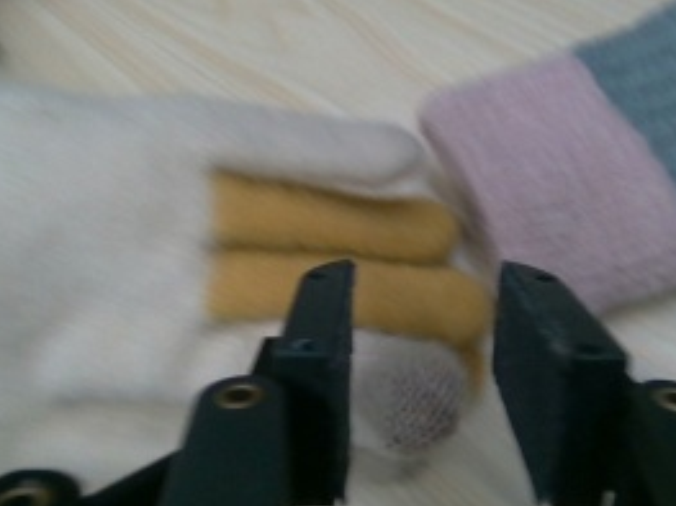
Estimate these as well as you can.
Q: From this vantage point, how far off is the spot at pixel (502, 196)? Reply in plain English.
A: I'd estimate 0.15 m.
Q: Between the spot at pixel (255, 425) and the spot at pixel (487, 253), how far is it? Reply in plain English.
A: About 0.11 m apart.
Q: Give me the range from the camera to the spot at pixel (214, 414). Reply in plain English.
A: Looks like 0.07 m.
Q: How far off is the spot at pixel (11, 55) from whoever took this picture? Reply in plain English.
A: The spot at pixel (11, 55) sits about 0.26 m away.
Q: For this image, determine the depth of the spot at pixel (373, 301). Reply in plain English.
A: Roughly 0.12 m from the viewpoint.
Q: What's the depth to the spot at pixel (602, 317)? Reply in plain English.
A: That's 0.15 m.
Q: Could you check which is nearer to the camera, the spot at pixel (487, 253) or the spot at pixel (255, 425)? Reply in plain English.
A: The closer one is the spot at pixel (255, 425).
